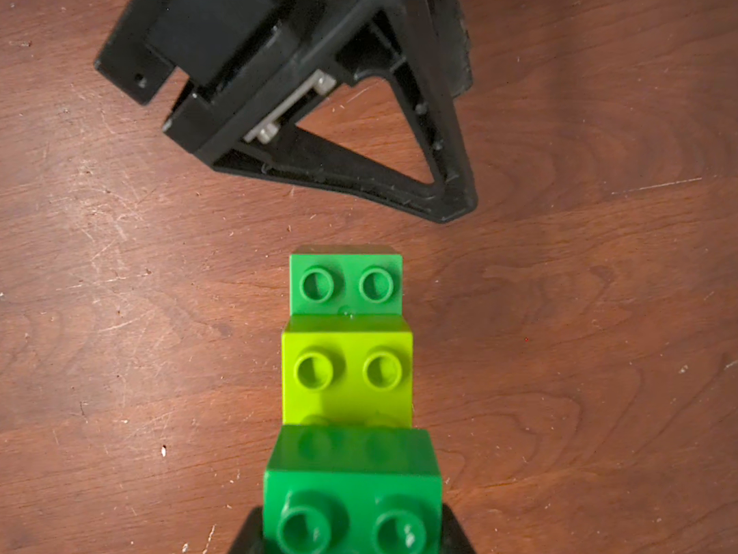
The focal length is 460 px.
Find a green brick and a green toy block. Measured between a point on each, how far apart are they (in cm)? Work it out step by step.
Green brick: at (336, 284), depth ≈ 10.8 cm
Green toy block: at (354, 486), depth ≈ 8.2 cm
Gap across the image ≈ 3.3 cm
Depth gap = 10.8 − 8.2 = 2.6 cm
Straight-line distance = √(gap across the image² + depth gap²) = √(3.3² + 2.6²) = 4.2 cm
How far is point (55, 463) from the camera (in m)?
0.270
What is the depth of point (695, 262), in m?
0.271
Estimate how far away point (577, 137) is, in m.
0.259
